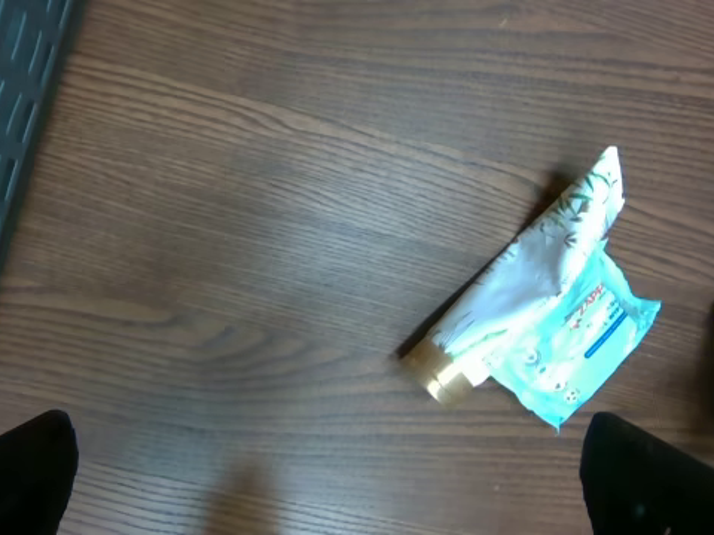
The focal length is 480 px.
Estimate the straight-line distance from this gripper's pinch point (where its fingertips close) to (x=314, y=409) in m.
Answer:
0.274

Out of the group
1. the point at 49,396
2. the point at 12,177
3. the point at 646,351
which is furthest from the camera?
the point at 646,351

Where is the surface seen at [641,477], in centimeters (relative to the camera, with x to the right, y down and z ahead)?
(4.4, 3.3, 7.7)

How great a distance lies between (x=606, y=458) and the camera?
0.085 metres

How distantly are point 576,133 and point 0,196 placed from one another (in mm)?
408

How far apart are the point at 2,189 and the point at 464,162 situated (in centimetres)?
31.5

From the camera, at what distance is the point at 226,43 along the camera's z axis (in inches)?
13.28

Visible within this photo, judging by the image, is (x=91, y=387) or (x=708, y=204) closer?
(x=91, y=387)

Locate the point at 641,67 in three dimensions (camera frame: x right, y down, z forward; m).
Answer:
(0.222, -0.157, 0.392)

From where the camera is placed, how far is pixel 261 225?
346mm

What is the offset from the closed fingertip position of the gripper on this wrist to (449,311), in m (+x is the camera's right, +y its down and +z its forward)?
(0.073, -0.003, 0.253)

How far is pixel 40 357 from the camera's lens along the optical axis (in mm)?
324

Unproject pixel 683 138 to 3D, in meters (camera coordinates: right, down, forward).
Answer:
(0.258, -0.102, 0.400)

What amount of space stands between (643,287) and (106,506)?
0.443 m

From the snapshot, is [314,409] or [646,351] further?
[646,351]

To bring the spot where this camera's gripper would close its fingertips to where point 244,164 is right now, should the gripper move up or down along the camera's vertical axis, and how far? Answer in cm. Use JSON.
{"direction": "up", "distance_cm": 10.8}

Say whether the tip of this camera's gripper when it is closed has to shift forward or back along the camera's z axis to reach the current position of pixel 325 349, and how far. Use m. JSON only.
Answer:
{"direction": "forward", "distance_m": 0.263}

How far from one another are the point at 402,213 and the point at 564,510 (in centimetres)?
27.2

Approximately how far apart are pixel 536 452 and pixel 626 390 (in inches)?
3.52

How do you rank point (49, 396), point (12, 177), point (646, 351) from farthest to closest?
point (646, 351) → point (49, 396) → point (12, 177)

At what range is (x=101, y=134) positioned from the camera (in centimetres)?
32.5

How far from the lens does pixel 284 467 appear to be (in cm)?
35.6

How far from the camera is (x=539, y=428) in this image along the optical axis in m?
0.389

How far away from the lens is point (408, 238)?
0.365 m

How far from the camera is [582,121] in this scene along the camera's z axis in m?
0.385

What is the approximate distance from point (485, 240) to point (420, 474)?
187mm
